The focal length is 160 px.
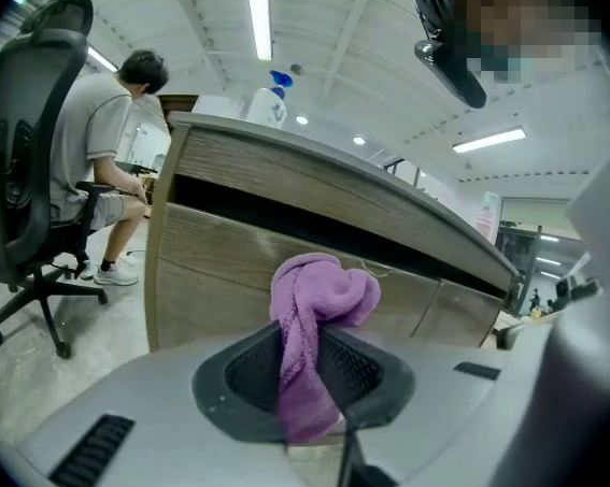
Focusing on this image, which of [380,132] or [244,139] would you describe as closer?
[244,139]

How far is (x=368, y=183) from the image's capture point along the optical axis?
0.522ft

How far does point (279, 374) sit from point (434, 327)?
0.942ft

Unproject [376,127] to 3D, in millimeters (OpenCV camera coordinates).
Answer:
(1397, -2226, 2618)

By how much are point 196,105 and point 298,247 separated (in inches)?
159.21

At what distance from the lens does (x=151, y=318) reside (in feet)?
0.478

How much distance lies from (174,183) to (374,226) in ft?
0.705

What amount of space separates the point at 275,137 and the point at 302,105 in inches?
131.67

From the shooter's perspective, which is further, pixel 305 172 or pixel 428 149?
pixel 428 149

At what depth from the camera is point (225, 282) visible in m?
0.155

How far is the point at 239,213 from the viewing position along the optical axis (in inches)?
6.00

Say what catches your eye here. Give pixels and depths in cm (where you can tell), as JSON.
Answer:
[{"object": "white spray bottle", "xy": [269, 99], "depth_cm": 20.3}, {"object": "black office chair", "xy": [24, 172]}, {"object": "bench", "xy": [301, 177], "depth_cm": 14.7}, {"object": "cloth", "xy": [317, 313], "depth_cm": 9.3}, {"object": "seated person", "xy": [109, 129]}]

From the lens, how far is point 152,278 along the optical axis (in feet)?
0.450

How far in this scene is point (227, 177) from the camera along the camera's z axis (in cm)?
13.7

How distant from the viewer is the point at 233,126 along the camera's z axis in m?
0.125

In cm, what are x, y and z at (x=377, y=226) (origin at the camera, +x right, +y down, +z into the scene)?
(7.7, -1.8, 16.8)

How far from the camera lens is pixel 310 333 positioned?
0.089 metres

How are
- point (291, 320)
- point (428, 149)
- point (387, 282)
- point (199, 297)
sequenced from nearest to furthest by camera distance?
point (291, 320)
point (199, 297)
point (387, 282)
point (428, 149)
